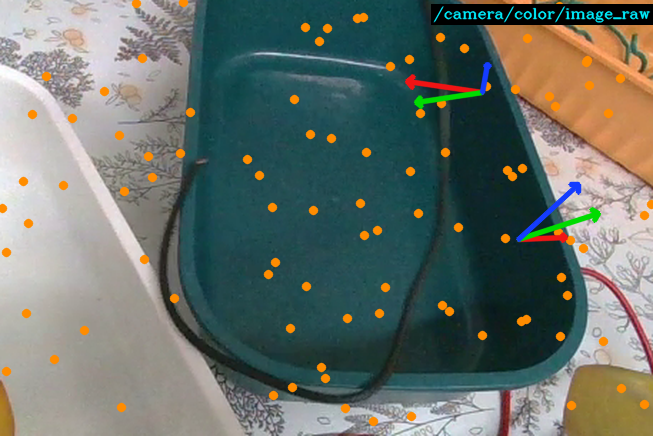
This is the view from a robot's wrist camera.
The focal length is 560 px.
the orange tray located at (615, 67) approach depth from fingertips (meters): 0.251
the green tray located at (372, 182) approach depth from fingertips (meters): 0.220
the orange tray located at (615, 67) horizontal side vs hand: right
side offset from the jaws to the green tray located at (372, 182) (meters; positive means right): 0.052
